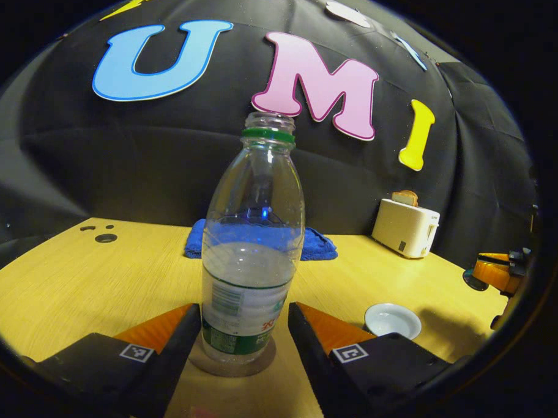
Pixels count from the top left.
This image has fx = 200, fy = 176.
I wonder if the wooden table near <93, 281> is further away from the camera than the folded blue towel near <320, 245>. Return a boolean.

false

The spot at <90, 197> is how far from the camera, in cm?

31.6 cm

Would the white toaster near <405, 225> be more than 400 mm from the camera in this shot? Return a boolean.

true

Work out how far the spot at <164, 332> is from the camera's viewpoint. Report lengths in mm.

83 mm

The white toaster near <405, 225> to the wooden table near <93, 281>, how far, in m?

0.737 m

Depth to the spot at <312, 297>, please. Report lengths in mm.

277 mm

